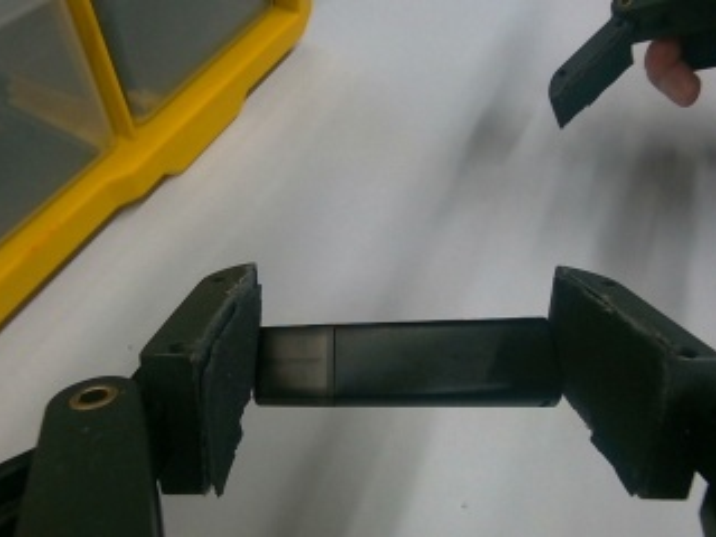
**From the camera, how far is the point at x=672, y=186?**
Estimated at 25.2 cm.

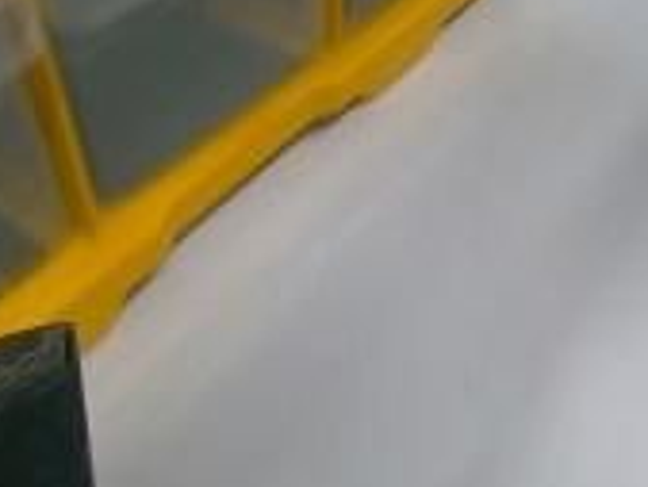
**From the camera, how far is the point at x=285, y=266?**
Estimated at 28.1 cm.

